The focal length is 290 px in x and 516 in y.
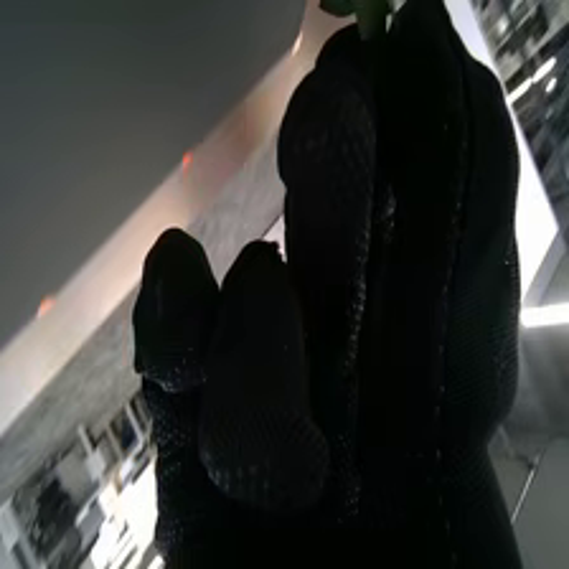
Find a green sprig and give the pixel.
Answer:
(369, 16)

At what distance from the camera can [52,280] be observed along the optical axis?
0.854 feet
